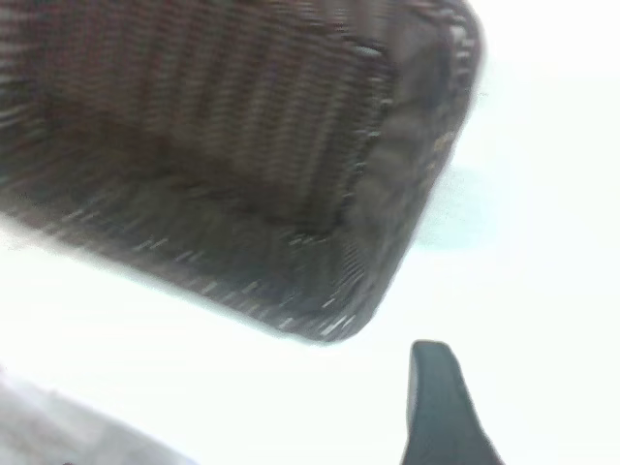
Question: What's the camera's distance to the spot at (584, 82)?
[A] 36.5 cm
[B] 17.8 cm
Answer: [A]

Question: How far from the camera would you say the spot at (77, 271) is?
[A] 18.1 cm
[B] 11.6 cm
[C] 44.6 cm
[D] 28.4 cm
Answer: [C]

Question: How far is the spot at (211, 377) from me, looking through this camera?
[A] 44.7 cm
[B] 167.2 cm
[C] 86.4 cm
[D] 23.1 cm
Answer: [A]

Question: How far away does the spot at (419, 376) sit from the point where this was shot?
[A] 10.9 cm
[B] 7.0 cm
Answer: [A]

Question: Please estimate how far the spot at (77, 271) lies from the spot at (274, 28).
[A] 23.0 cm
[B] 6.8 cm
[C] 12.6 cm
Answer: [A]

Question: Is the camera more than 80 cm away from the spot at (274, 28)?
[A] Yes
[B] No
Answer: [B]

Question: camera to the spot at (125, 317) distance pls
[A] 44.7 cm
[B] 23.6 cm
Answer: [A]

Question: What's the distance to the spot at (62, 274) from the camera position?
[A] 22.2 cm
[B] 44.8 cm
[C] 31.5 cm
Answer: [B]

